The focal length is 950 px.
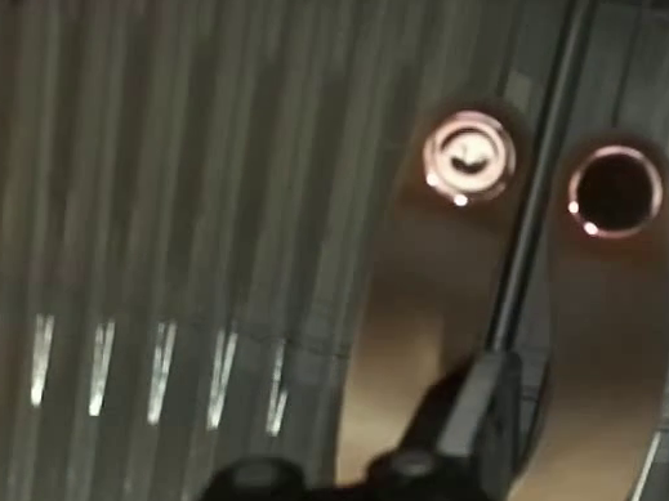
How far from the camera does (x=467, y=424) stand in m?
0.133

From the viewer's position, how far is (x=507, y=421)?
0.436ft

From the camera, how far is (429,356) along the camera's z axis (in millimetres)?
153

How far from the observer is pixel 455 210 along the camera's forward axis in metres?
0.151

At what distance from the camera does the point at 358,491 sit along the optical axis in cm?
11.6

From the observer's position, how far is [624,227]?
149 millimetres

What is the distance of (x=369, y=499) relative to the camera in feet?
0.376

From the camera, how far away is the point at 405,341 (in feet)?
0.506

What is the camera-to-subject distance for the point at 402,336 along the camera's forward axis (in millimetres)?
154
